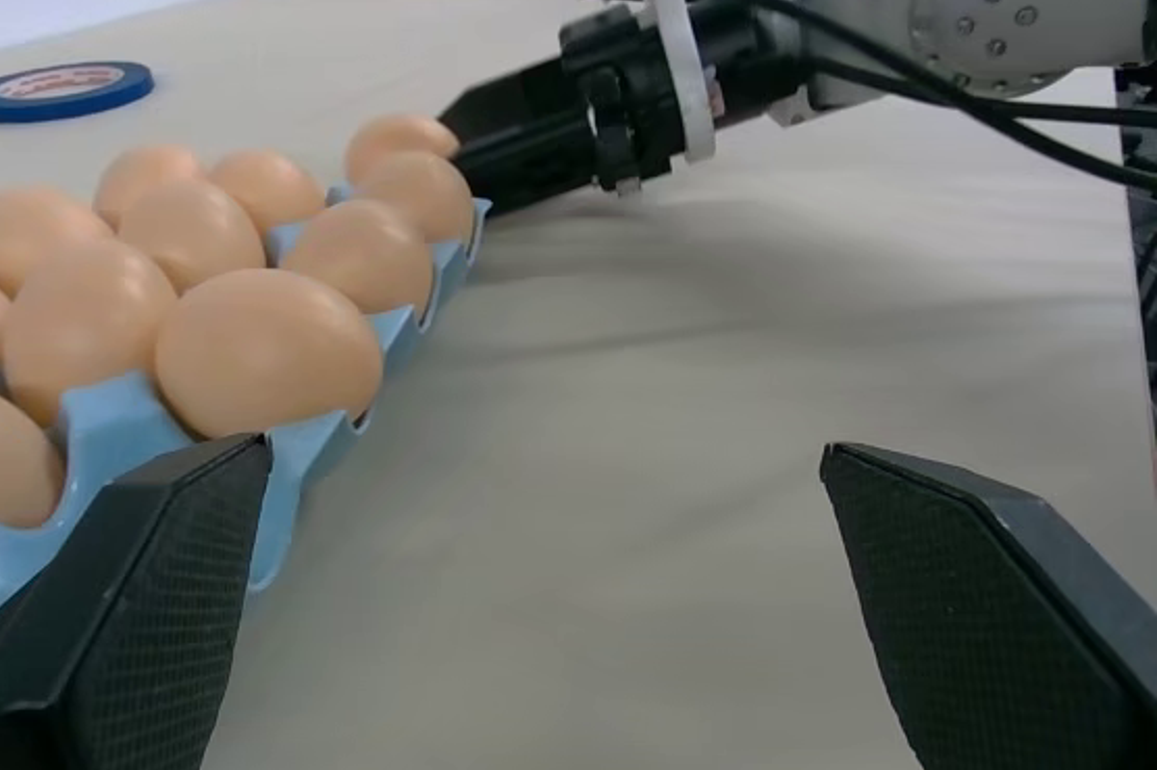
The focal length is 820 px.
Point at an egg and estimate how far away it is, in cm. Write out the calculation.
Position in the image: (267, 348)
Edge pixels: (157, 364), (373, 333)
Size in pixels = √((373 - 157)² + (364 - 333)²) = 218 px
Real size ≈ 5.0 cm
Depth = focal length · real size / size in pixels = 820 · 5.0 / 218 = 18.8 cm
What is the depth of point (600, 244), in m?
0.324
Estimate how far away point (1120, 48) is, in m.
0.253
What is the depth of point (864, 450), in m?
0.098
